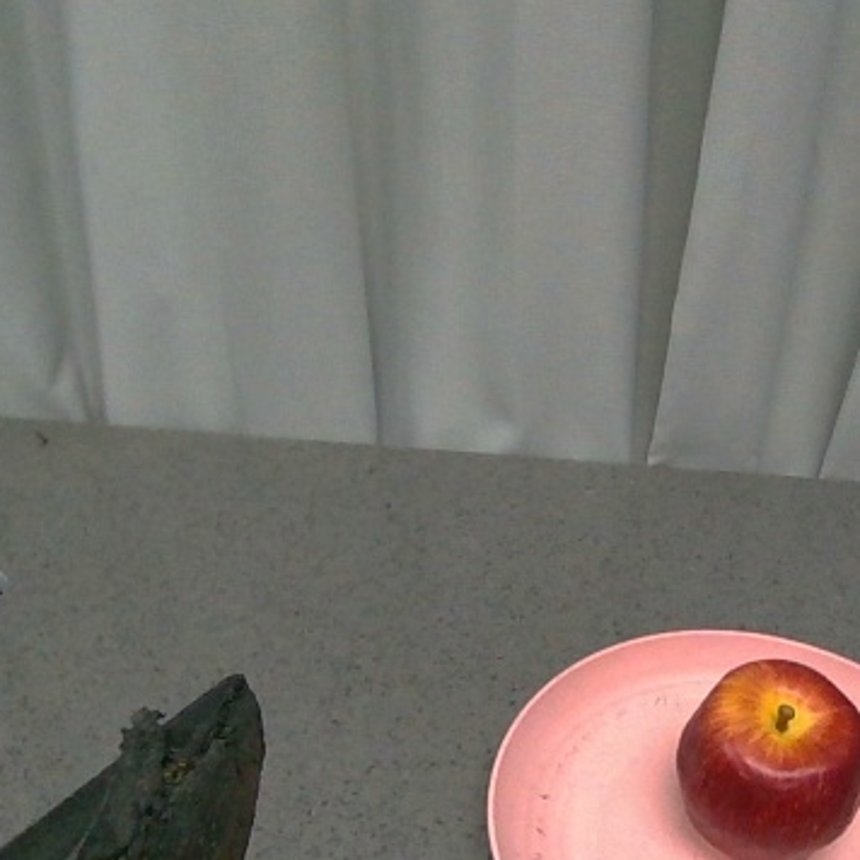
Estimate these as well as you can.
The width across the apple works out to seventy-four millimetres.
